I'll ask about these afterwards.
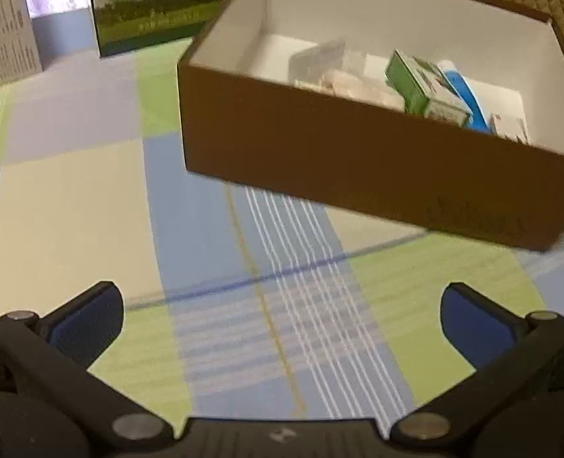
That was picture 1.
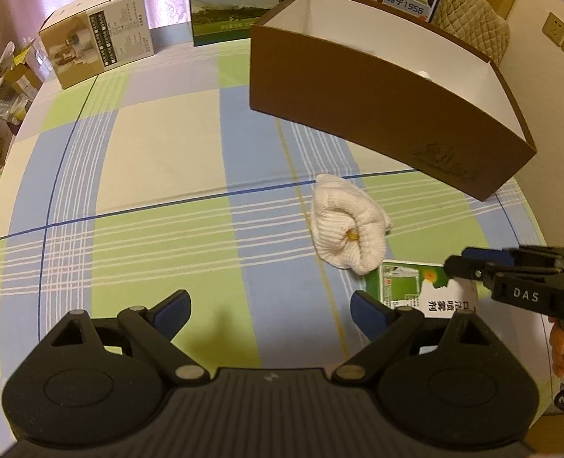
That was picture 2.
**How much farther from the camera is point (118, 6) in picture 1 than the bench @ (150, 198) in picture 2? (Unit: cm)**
21.7 centimetres

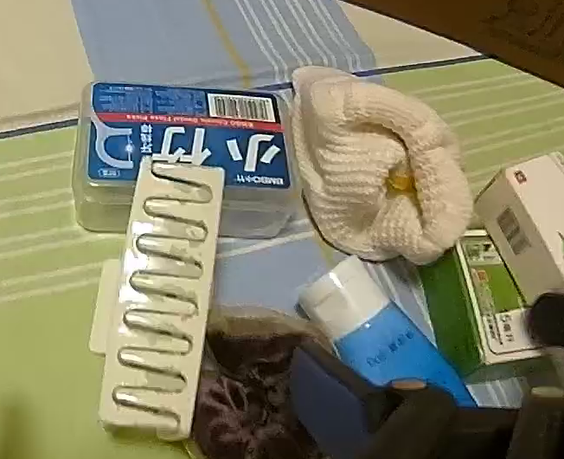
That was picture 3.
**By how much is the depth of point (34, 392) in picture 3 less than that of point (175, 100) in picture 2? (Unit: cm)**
11.5 centimetres

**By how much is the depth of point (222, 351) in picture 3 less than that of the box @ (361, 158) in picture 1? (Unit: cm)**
16.3 centimetres

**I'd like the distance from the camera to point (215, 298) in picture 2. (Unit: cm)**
22.2 centimetres

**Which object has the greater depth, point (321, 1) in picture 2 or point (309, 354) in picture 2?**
point (321, 1) in picture 2

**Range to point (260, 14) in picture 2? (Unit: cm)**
36.9 centimetres

